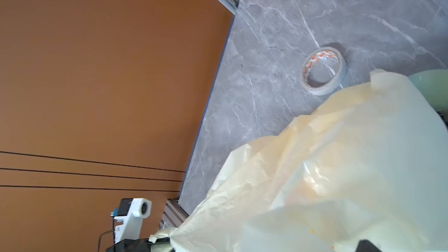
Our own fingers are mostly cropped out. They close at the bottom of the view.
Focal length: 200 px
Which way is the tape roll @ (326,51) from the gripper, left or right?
right

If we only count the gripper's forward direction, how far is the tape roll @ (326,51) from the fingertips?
40.0 cm

